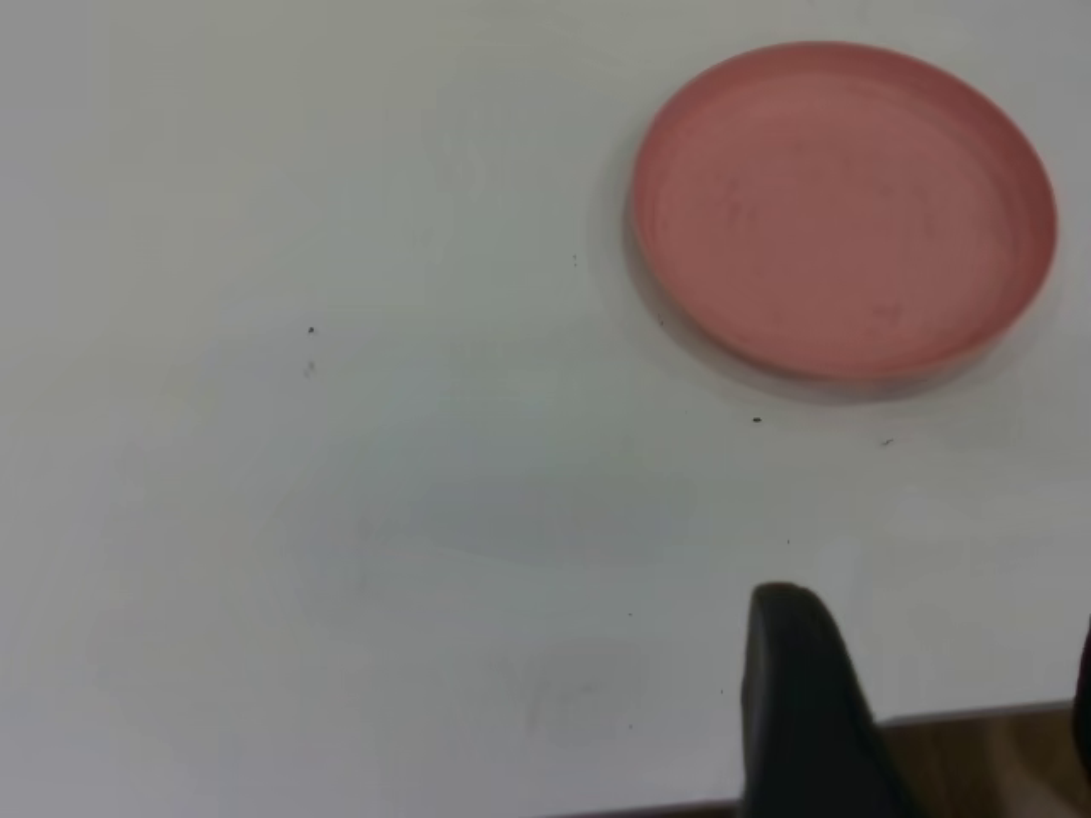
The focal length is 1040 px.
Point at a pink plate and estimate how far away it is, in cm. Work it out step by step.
Position in the image: (842, 212)
Edge pixels: (636, 170), (1051, 253)
Size in pixels = √((1051 - 636)² + (253 - 170)²) = 423 px
Physical size ≈ 19.9 cm
Distance = focal length · physical size / size in pixels = 1040 · 19.9 / 423 = 48.9 cm
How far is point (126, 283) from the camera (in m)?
0.513
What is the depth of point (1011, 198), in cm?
51.6
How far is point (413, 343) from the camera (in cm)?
49.5
